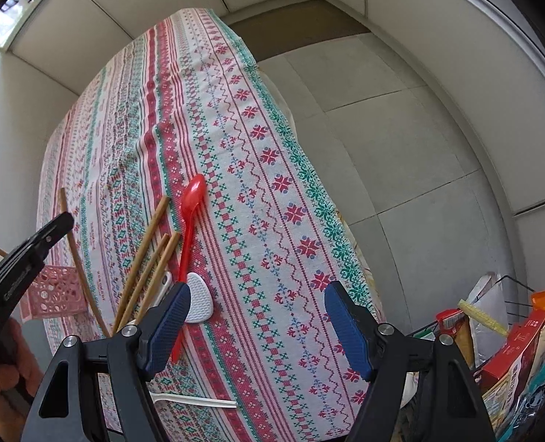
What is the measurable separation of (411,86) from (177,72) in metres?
0.633

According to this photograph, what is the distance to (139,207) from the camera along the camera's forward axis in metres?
0.222

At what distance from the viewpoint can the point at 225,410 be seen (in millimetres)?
161

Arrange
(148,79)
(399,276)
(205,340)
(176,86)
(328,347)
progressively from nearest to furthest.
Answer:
1. (328,347)
2. (205,340)
3. (176,86)
4. (148,79)
5. (399,276)

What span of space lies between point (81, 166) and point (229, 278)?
0.358 meters

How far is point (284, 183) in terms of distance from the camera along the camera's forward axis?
187 millimetres

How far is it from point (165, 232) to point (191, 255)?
0.040 m

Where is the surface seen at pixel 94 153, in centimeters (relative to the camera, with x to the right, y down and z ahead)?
(-29.9, -11.9, 28.0)

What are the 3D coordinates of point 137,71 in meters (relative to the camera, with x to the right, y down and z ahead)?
(-0.250, -0.290, 0.299)

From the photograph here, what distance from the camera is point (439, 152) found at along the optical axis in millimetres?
445

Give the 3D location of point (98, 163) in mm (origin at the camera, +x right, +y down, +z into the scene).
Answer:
(-272, -94, 269)

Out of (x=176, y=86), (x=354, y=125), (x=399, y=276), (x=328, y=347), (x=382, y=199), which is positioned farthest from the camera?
(x=354, y=125)

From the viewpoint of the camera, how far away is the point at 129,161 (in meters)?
0.238

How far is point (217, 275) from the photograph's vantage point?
0.616 feet

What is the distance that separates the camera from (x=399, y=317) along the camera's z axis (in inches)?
16.18

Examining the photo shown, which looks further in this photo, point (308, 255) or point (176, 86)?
point (176, 86)

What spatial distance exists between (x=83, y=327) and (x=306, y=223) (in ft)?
1.165

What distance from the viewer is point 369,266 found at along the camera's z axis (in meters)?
0.448

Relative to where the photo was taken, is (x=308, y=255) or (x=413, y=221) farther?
(x=413, y=221)

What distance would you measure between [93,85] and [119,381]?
65.1 centimetres

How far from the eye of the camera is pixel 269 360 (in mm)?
165

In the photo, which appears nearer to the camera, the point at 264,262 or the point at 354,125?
the point at 264,262

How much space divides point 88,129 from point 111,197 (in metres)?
0.227
